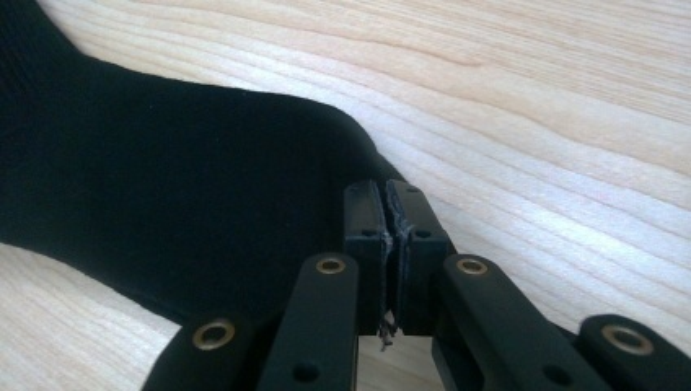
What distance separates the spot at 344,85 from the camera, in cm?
14.3 cm.
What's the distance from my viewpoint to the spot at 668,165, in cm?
11.8 cm.
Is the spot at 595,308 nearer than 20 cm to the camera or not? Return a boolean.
True
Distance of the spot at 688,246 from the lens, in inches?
4.3 in.
